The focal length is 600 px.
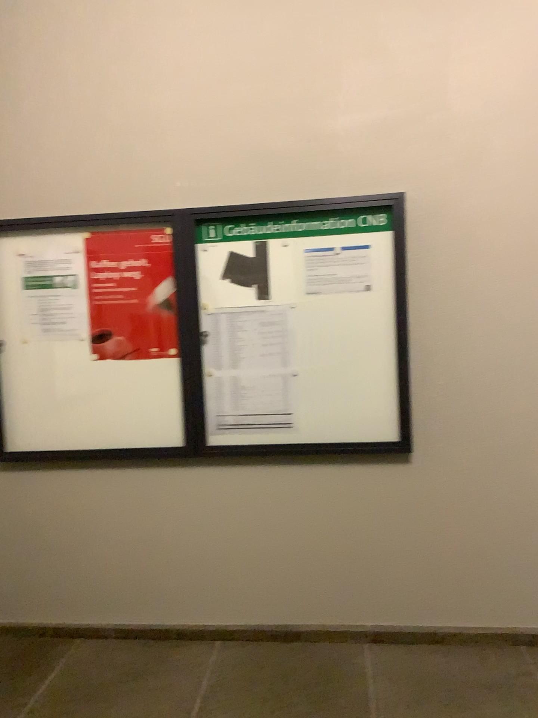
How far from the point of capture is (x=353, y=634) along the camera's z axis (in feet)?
8.89

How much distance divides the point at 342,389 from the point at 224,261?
0.78 m

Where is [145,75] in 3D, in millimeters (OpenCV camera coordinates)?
(-544, -1226, 2652)

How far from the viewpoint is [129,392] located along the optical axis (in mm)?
2762

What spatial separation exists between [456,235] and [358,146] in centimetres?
58

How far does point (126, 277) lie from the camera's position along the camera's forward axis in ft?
8.95

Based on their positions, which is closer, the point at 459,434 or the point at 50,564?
the point at 459,434

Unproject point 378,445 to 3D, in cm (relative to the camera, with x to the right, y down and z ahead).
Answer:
(49, 42, 263)

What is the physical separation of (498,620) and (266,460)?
1260 mm

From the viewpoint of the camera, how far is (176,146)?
8.74 feet

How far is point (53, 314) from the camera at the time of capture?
2.78m

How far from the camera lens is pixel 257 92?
2.61 metres

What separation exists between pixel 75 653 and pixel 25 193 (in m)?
2.11

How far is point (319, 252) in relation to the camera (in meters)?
2.63

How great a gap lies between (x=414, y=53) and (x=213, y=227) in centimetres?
113

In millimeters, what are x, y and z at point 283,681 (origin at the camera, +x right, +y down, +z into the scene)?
(62, 1349, 2432)

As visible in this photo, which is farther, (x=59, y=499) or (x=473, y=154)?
(x=59, y=499)

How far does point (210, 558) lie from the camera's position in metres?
2.78

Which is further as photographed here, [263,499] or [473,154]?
[263,499]

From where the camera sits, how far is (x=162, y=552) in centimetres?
280

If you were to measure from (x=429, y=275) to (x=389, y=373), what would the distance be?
0.46 metres
